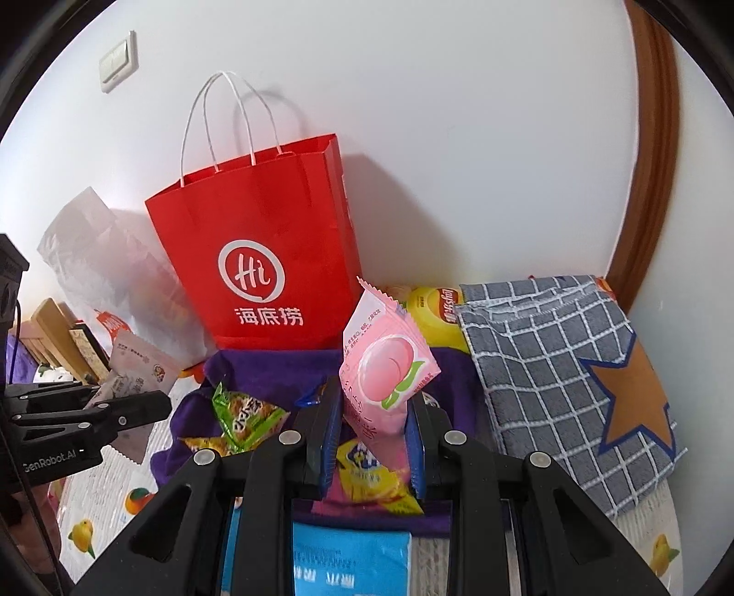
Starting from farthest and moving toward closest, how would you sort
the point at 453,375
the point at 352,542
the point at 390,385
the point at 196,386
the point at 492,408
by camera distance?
the point at 196,386
the point at 453,375
the point at 492,408
the point at 352,542
the point at 390,385

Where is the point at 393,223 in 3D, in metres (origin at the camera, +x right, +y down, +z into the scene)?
(0.027, -0.120, 0.369)

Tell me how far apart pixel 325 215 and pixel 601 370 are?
0.376m

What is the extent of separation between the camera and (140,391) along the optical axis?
0.121 metres

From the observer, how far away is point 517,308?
13.50 inches

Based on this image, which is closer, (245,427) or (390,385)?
(390,385)

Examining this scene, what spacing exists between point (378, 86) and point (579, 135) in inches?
11.08

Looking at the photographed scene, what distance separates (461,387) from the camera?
0.289 metres

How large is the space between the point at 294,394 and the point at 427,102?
0.394m

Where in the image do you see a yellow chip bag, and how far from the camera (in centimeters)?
(436,317), 37.0 centimeters

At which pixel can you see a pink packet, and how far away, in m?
[383,367], 0.100 m

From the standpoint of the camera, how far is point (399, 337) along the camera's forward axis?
0.099 meters

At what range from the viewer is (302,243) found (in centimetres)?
26.2

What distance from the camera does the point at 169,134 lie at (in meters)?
0.259

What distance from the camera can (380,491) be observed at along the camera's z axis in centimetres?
19.2

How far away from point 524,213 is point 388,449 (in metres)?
0.372

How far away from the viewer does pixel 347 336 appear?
11.6 cm

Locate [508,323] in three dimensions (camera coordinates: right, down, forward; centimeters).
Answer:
(17.6, 1.6, 34.0)

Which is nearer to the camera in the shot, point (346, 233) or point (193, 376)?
point (346, 233)
